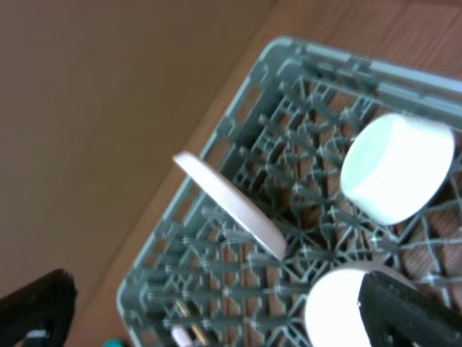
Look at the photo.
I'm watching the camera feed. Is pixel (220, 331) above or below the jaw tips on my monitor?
Below.
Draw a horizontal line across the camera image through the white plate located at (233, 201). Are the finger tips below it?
Yes.
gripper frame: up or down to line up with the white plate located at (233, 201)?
Down.
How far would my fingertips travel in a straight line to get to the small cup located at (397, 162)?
About 268 millimeters.
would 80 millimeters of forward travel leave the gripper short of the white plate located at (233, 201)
Yes.
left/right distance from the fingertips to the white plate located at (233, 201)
Right 15 millimeters.
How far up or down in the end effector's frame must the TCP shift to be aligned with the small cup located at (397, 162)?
Down 43 millimeters.
